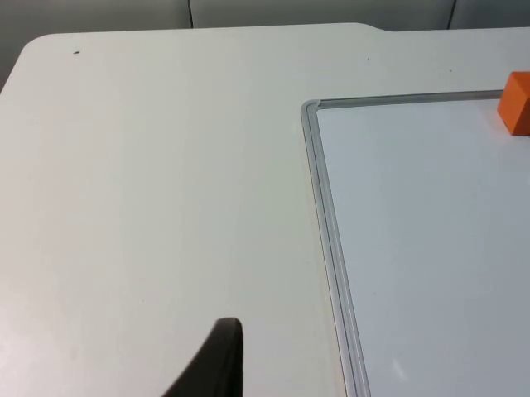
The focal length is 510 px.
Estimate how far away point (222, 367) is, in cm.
8.7
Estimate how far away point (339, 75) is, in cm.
65.3
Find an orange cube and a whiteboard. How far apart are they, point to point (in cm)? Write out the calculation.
Orange cube: pixel (514, 105), depth: about 55.1 cm
Whiteboard: pixel (422, 175), depth: about 52.6 cm
Difference in the image plane: about 13.1 cm
Depth difference = 55.1 - 52.6 = 2.5 cm
Straight-line distance = sqrt(difference in the image plane^2 + depth difference^2) = sqrt(13.1^2 + 2.5^2) = 13.3 cm
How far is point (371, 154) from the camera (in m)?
0.55
